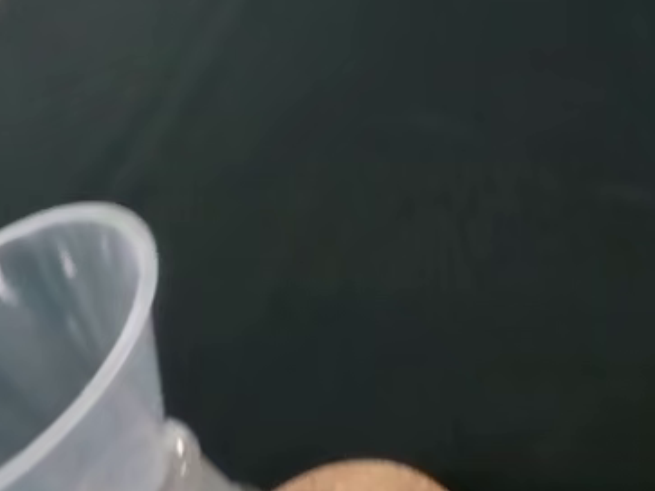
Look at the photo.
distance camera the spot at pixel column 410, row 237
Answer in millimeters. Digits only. 340
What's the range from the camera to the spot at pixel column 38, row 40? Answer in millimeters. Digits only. 621
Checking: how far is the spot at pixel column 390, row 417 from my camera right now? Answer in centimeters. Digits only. 29.6
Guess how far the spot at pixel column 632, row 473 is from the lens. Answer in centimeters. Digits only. 24.6
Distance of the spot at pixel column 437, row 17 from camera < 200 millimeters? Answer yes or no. No
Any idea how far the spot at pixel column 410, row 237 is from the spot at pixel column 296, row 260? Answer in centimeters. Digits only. 4.4
